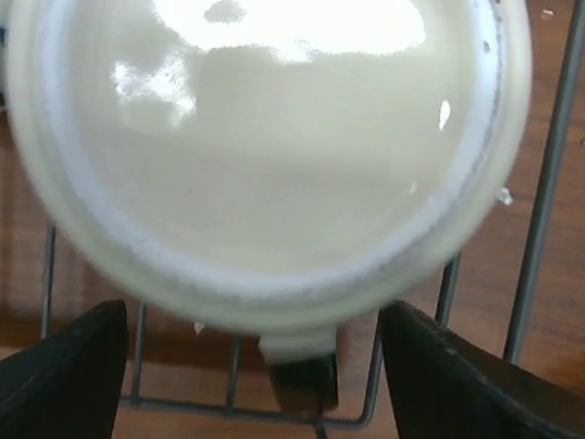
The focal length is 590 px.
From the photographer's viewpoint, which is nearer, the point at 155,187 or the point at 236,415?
the point at 155,187

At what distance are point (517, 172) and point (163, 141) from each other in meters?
0.155

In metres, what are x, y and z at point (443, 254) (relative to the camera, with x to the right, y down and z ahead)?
(0.024, 0.006, 0.095)

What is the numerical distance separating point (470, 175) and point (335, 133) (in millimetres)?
22

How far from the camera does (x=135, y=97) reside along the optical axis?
0.285 ft

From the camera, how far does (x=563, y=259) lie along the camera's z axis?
215 millimetres

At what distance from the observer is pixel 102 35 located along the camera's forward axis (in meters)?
0.086

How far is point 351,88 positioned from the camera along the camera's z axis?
0.088 m

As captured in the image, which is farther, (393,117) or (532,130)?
(532,130)

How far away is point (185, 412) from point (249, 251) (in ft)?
0.461

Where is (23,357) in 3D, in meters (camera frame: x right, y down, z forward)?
(-0.047, 0.024, 0.099)

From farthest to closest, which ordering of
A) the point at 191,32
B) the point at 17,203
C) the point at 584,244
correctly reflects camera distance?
the point at 584,244
the point at 17,203
the point at 191,32

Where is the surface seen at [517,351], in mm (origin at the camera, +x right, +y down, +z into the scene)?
(82, 49, 218)

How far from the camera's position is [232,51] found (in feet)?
0.284

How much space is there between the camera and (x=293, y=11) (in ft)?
0.283

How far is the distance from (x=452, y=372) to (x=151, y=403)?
0.466 ft

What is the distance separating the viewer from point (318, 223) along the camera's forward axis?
9.1 cm

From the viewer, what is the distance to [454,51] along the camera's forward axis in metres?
0.089

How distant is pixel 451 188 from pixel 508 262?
0.133 m

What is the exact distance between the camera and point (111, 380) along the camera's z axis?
12.8cm

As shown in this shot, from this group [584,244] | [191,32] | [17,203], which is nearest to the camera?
[191,32]

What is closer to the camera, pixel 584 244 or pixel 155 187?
pixel 155 187

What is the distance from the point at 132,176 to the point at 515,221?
0.525 feet
